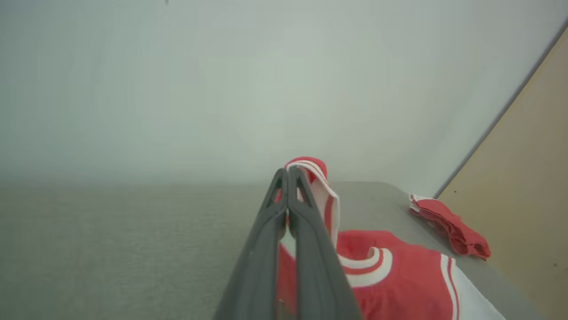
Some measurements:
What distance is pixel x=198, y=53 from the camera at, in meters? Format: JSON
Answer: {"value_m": 0.364}
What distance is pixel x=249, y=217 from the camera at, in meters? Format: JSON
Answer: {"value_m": 0.320}
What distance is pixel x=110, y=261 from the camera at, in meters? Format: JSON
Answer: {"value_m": 0.195}
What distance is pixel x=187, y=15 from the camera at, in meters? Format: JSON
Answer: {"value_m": 0.328}
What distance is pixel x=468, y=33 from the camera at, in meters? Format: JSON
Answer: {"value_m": 0.616}
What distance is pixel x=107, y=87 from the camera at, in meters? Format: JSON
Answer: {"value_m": 0.334}
